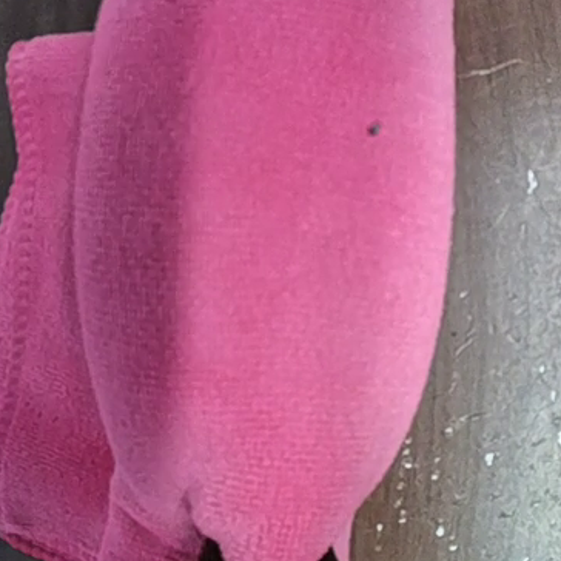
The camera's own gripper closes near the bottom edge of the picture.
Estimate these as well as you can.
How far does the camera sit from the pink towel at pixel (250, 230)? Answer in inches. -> Around 3 in.
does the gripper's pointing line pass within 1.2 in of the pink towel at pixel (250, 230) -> No.
